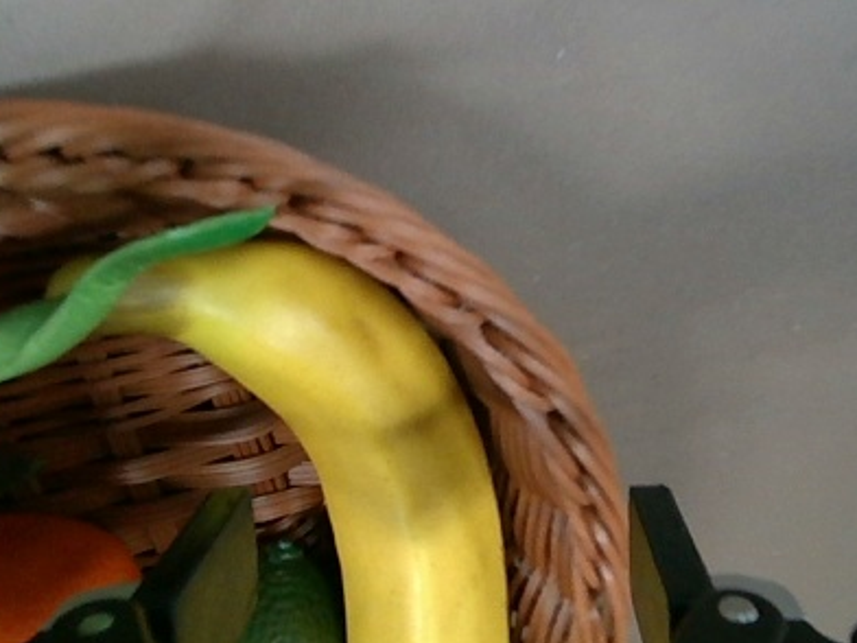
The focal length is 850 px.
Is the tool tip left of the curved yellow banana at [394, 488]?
No.
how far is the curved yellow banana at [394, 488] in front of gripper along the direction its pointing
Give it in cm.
3.4
